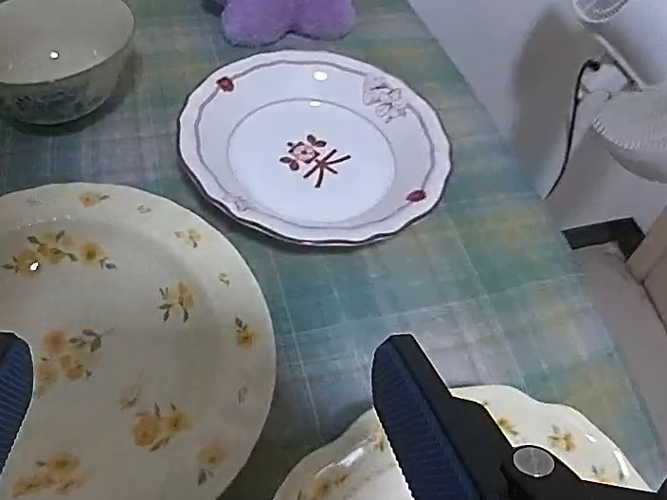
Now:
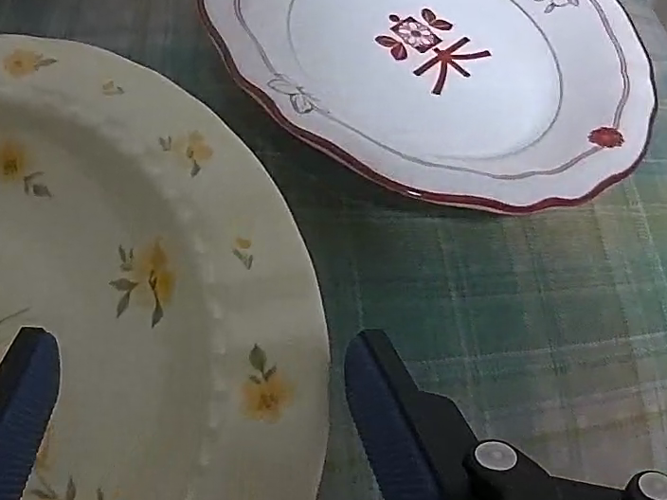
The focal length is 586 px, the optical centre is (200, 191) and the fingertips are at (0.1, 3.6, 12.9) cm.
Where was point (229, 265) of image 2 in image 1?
[219, 288]
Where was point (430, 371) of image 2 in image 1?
[328, 331]
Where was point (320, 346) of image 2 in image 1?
[268, 324]
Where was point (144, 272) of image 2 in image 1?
[175, 298]
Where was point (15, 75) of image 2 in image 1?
[87, 206]
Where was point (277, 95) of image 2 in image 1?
[227, 202]
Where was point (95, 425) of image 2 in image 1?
[161, 376]
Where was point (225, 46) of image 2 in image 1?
[195, 176]
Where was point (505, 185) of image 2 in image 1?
[354, 231]
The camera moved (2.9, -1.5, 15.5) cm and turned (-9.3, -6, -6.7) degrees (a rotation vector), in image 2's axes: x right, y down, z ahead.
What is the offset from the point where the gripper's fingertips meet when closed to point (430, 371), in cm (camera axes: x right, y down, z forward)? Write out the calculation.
Same point in image 1: (328, 331)
Lens distortion: large, but it has little effect on this depth
With the camera's turn undone = (328, 331) rotated by (9.3, 6, 6.7) degrees = (378, 253)
Disparity in y = 253 - 371 = -118 px
Pixels from centre = 253 - 191 = 62 px
Depth = (focal length · move down - pixels from centre · move ahead) / disparity = (586 · (-1.5) - 62 · 15.5) / (-118) = (-879 - 961) / (-118) = -1840 / (-118) = 15.6 cm
Right of the camera ≈ 6.7 cm
Down from the camera ≈ 5.3 cm
From the fingertips = (right, down, depth) - fingertips = (6.7, 5.3, 15.6) - (0.1, 3.6, 12.9) = (6.6, 1.7, 2.7) cm
Between the fingers? no
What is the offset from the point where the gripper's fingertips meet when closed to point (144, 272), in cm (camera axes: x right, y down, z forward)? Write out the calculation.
Same point in image 1: (175, 298)
Lens distortion: small
With the camera's turn undone = (175, 298) rotated by (9.3, 6, 6.7) degrees = (230, 202)
Disparity in x = 230 - 144 = 86 px
Pixels from centre = 230 - 200 = 30 px
Depth = (focal length · move right - pixels from centre · move ahead) / disparity = (586 · 2.9 - 30 · 15.5) / 86 = (1699.4 - 465) / 86 = 1234.4 / 86 = 14.4 cm
Right of the camera = (x - centre x) · depth / focal length = (144 - 200) · 14.4 / 586 = -1.4 cm
Down from the camera = (y - centre y) · depth / focal length = (272 - 191) · 14.4 / 586 = 2.0 cm
From the fingertips = (right, down, depth) - fingertips = (-1.4, 2.0, 14.4) - (0.1, 3.6, 12.9) = (-1.5, -1.6, 1.5) cm
Between the fingers? no
